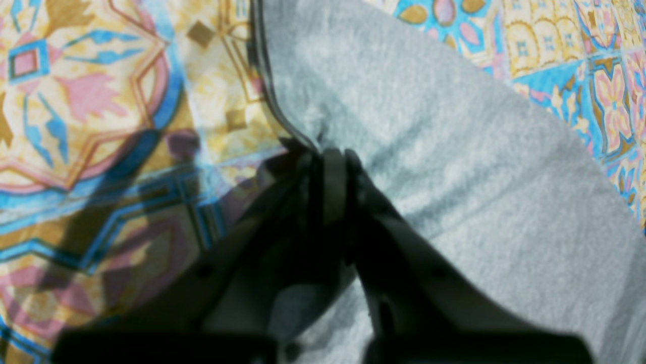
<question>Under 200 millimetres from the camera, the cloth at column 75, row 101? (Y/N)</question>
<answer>Y</answer>
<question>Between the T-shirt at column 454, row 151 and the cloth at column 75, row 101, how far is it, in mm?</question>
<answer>163 millimetres</answer>
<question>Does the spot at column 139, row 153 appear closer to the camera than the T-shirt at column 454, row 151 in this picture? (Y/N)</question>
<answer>Y</answer>
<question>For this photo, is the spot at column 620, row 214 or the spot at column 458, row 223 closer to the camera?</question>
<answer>The spot at column 458, row 223</answer>
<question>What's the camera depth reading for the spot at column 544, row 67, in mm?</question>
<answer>185 millimetres</answer>
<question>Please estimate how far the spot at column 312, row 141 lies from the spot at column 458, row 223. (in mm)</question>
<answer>97 millimetres</answer>
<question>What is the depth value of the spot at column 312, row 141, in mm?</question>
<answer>114 millimetres</answer>
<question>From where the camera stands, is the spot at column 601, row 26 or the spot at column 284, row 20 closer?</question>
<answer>The spot at column 284, row 20</answer>
